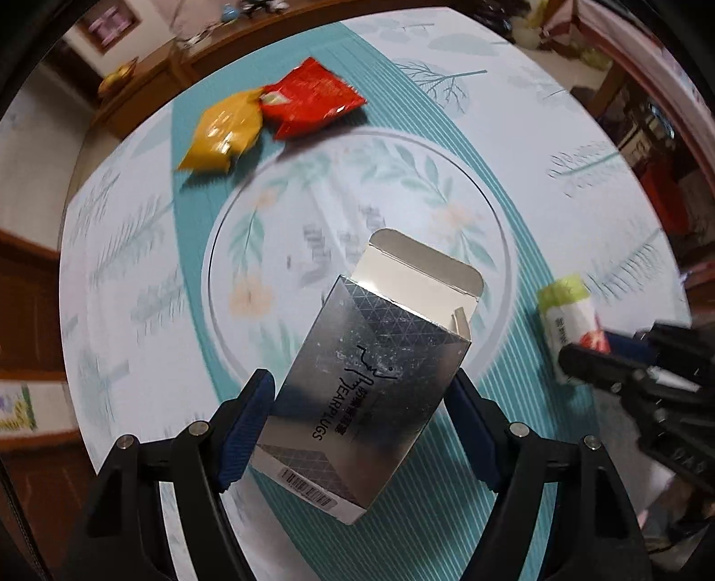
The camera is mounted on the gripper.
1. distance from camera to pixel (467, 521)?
11.1 cm
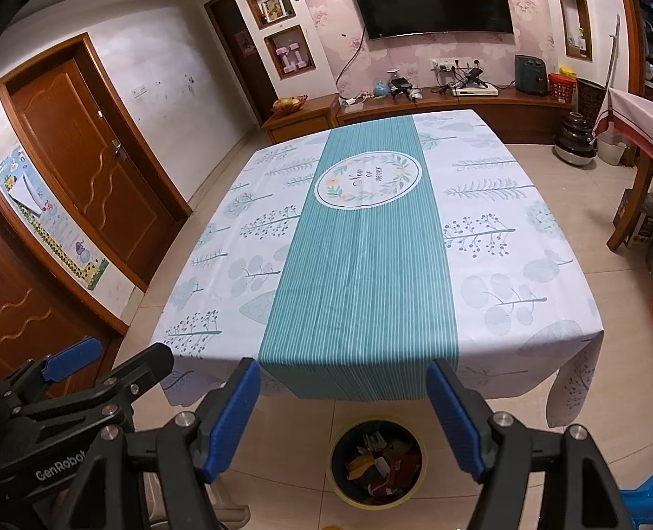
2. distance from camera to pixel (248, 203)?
57.5 cm
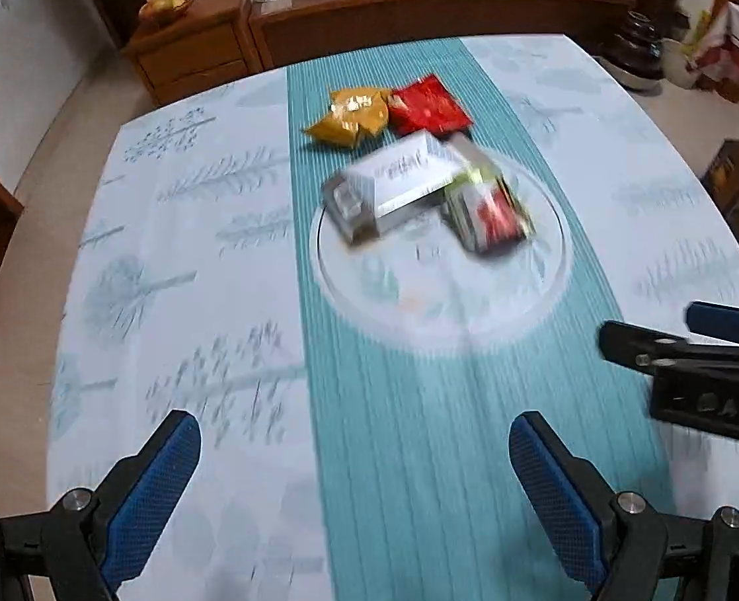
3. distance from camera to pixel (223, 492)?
22.3 cm
